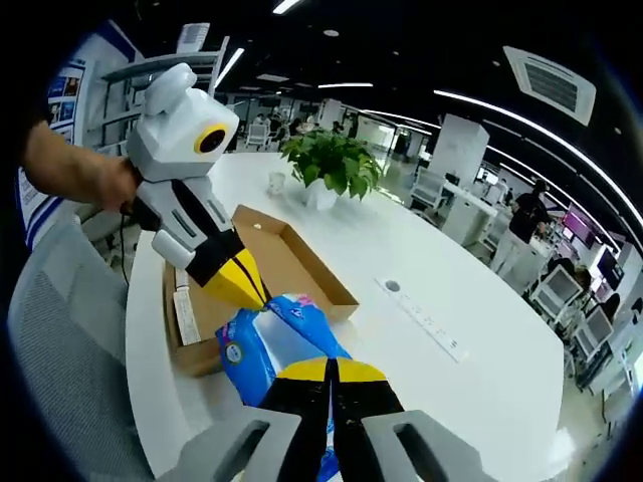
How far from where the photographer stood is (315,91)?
509.2cm

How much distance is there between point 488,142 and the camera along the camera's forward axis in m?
4.121

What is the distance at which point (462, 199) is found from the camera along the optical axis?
2559mm

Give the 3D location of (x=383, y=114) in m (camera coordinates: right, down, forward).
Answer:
(1.555, -4.243, 5.122)

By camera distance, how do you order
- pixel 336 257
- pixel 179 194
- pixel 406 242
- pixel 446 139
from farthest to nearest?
pixel 446 139, pixel 406 242, pixel 336 257, pixel 179 194

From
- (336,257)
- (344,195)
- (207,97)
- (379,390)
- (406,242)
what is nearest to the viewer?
(379,390)

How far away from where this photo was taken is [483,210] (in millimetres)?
2435

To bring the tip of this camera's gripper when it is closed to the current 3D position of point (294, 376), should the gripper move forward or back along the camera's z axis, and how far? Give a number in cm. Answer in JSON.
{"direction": "back", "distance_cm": 4.6}

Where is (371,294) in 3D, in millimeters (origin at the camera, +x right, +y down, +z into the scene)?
(92, 83, 473)

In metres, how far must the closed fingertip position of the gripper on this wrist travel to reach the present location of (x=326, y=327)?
0.032

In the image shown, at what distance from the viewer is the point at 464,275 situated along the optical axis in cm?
65.2

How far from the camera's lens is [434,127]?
4.543 meters

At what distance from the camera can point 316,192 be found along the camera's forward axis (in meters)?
0.746

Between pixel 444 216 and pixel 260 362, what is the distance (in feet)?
11.728

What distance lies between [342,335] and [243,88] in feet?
22.880

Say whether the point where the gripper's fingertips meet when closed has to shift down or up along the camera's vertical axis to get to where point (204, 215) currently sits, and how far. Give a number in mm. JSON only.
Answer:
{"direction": "up", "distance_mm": 90}

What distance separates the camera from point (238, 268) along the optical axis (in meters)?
0.147

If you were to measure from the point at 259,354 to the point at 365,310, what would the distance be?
1.076 ft

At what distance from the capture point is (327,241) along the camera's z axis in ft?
2.038

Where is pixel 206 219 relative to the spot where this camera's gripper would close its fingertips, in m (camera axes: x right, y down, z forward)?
(-0.111, -0.087, 0.021)

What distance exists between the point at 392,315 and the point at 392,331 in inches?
1.73

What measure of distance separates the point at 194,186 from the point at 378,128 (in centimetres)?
666.6

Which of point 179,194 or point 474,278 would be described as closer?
point 179,194

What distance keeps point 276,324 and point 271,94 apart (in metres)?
7.013

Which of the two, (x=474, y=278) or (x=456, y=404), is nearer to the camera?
(x=456, y=404)

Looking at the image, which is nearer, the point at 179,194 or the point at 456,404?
the point at 179,194

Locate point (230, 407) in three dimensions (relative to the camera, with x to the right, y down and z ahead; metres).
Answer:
(-0.137, 0.204, 0.215)
